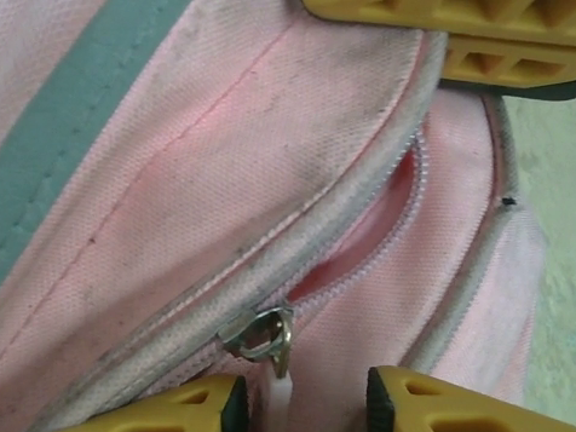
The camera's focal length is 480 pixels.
camera depth of the metal slider at pixel [261, 335] (m) ... 0.08
pixel [432, 235] to the metal slider at pixel [261, 335] straight line (m) ... 0.04
depth order pixel [352, 133] vs pixel [432, 235] - farther ... pixel [432, 235]
farther from viewpoint pixel [574, 422] vs pixel [491, 149] ... pixel [574, 422]
viewer distance to pixel [78, 297] (m) ... 0.08
estimated 3D distance, pixel [491, 149] to pixel [78, 297] (m) ... 0.09
pixel [249, 398] depth estimate (m) ... 0.09
